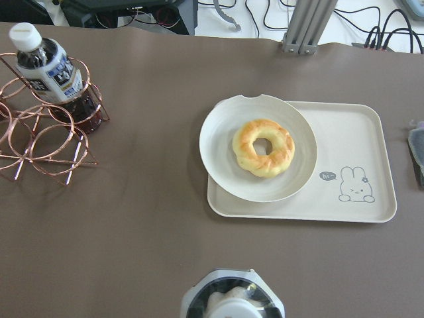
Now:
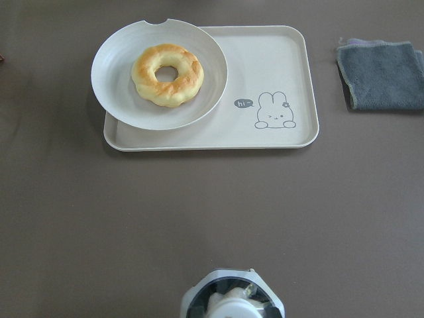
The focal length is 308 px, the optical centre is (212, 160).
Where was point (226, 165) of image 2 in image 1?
[315, 234]
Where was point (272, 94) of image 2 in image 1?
[352, 169]
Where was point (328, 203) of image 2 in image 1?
[405, 276]
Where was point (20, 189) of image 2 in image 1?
[133, 245]
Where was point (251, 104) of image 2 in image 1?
[334, 177]
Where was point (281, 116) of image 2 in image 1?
[362, 190]
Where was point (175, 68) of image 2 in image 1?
[270, 141]
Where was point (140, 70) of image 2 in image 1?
[242, 144]
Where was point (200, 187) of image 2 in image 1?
[293, 254]
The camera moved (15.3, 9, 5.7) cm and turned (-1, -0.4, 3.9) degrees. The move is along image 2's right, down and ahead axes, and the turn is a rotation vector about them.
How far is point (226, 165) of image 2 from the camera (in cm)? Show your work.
Match in image 1: (315, 234)
Lens distortion: small
With the camera's turn undone = (315, 234) rotated by (1, 0.4, -3.9) degrees = (322, 221)
Disparity in x = 322 − 226 = 96 px
Pixels from centre = 322 − 212 = 110 px
Depth = (focal length × move right − pixels from centre × move ahead) / disparity = (308 × 15.3 − 110 × 5.7) / 96 = (4712.4 − 627) / 96 = 4085.4 / 96 = 42.6 cm
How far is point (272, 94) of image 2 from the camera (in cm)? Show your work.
Match in image 1: (352, 169)
Lens distortion: small
With the camera's turn undone = (352, 169) rotated by (1, 0.4, -3.9) degrees = (355, 154)
Disparity in x = 355 − 272 = 83 px
Pixels from centre = 355 − 212 = 143 px
Depth = (focal length × move right − pixels from centre × move ahead) / disparity = (308 × 15.3 − 143 × 5.7) / 83 = (4712.4 − 815.1) / 83 = 3897.3 / 83 = 47.0 cm
